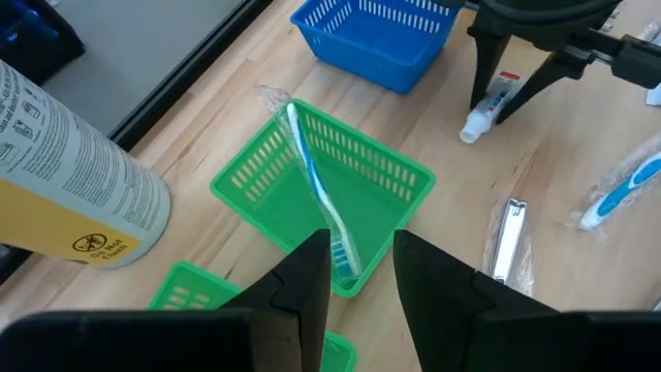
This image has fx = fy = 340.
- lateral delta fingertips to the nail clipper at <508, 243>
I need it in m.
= 0.130 right
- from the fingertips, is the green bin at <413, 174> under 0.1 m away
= no
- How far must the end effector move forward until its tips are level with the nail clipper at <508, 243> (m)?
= 0.140
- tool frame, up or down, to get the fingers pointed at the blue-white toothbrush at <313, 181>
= down
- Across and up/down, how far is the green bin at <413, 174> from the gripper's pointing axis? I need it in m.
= 0.052 right, 0.022 down
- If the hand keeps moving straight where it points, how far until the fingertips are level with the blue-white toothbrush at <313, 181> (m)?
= 0.171
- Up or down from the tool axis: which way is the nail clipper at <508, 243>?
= down
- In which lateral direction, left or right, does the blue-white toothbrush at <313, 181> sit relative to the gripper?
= left
